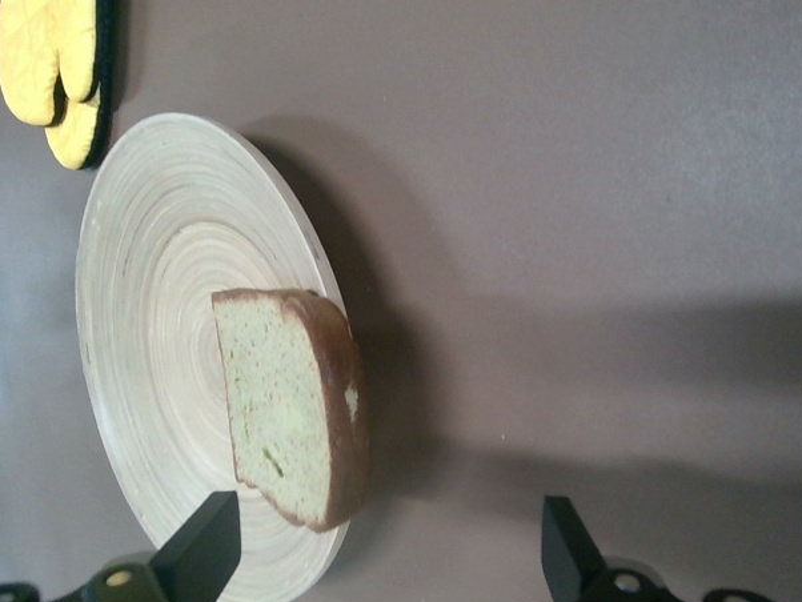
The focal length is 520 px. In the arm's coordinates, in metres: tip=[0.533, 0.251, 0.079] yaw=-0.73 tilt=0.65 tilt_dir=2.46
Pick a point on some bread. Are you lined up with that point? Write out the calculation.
Bread: at (295, 378)
Going straight down, the gripper lands at: (514, 434)
Offset right in the image ≈ -0.077 m
Offset up in the image ≈ 0.026 m
Image right, in the arm's axes = (cos(yaw), sin(yaw)) = (cos(-0.73), sin(-0.73)) = (0.745, -0.667)
Image up, in the arm's axes = (-sin(yaw), cos(yaw)) = (0.667, 0.745)
Move = offset right * image right + offset up * image up = -0.077 * (0.745, -0.667) + 0.026 * (0.667, 0.745) = (-0.040, 0.071) m
Goal = tip + move = (0.533, 0.251) + (-0.040, 0.071) = (0.493, 0.322) m
Length of the move = sqrt((-0.040)^2 + 0.071^2) = 0.081 m
Lined up (within 0.02 m)? 0.081 >= 0.02, so no
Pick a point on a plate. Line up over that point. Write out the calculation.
Plate: at (191, 219)
Going straight down, the gripper lands at: (514, 434)
Offset right in the image ≈ -0.219 m
Offset up in the image ≈ 0.101 m
Image right, in the arm's axes = (cos(yaw), sin(yaw)) = (cos(-0.73), sin(-0.73)) = (0.745, -0.667)
Image up, in the arm's axes = (-sin(yaw), cos(yaw)) = (0.667, 0.745)
Move = offset right * image right + offset up * image up = -0.219 * (0.745, -0.667) + 0.101 * (0.667, 0.745) = (-0.096, 0.221) m
Goal = tip + move = (0.533, 0.251) + (-0.096, 0.221) = (0.437, 0.472) m
Length of the move = sqrt((-0.096)^2 + 0.221^2) = 0.241 m
Lined up before the move (within 0.02 m)? 0.241 >= 0.02, so no
